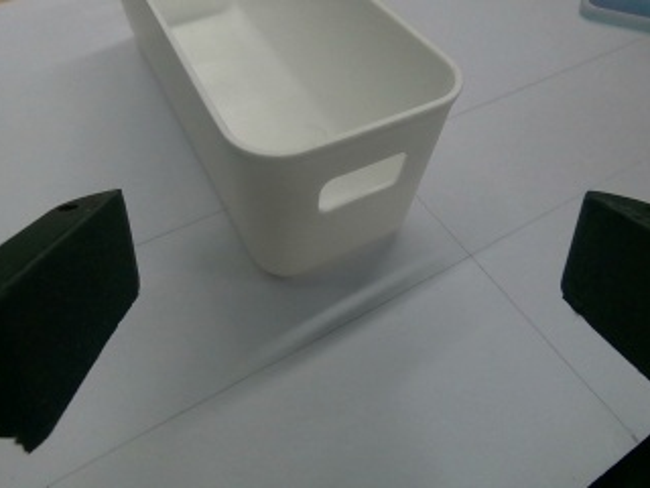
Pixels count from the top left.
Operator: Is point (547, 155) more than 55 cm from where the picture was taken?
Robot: no
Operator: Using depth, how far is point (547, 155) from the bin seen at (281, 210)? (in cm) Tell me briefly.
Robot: Estimated: 20.0 cm.
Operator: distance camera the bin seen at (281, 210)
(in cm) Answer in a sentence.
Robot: It's 17.2 cm away.
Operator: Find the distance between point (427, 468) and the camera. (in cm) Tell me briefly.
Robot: Depth: 17.9 cm.
